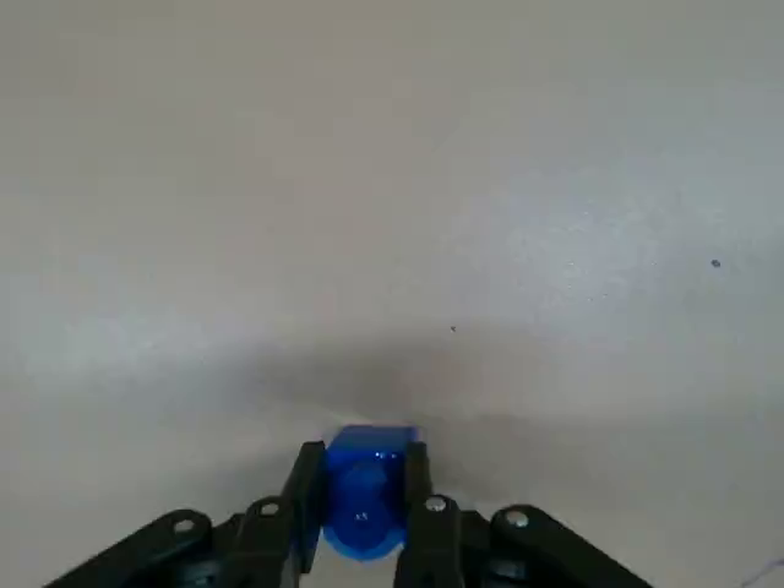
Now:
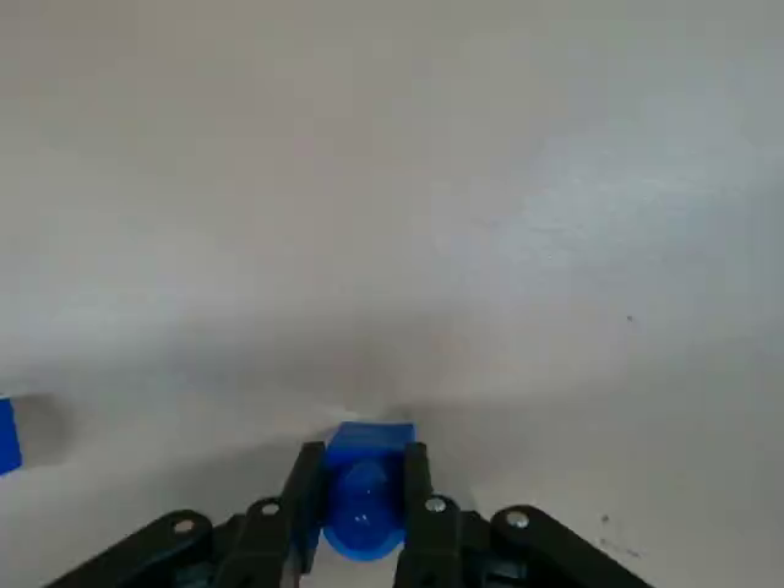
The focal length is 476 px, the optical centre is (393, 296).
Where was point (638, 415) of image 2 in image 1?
[446, 423]
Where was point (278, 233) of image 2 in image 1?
[134, 230]
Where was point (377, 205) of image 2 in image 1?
[219, 208]
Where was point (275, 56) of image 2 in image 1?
[143, 72]
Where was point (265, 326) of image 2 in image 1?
[116, 314]
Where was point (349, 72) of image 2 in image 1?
[204, 87]
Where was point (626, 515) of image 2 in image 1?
hidden
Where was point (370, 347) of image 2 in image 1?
[203, 339]
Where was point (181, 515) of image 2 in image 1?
on the gripper
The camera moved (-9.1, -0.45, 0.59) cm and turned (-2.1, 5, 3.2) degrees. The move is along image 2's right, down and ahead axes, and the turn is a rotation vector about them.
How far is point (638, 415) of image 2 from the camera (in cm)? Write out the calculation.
Match in image 1: (446, 423)
Lens distortion: small
Without the rotation = (446, 423) rotated by (2.1, -5, -3.2) degrees = (410, 402)
Parallax in x = 410 - 638 = -228 px
Pixels from centre = 410 - 393 = 17 px
Depth = (focal length * move right - pixels from centre * move ahead) / parallax = (476 * (-9.1) - 17 * 0.59) / (-228) = (-4331.6 - 10.03) / (-228) = -4341.63 / (-228) = 19.0 cm
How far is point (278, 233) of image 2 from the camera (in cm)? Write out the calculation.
Match in image 1: (134, 230)
Lens distortion: small
Without the rotation = (134, 230) rotated by (2.1, -5, -3.2) degrees = (72, 225)
Parallax in x = 72 - 278 = -206 px
Pixels from centre = 72 - 393 = -321 px
Depth = (focal length * move right - pixels from centre * move ahead) / parallax = (476 * (-9.1) - (-321) * 0.59) / (-206) = (-4331.6 - (-189.39)) / (-206) = -4142.21 / (-206) = 20.1 cm
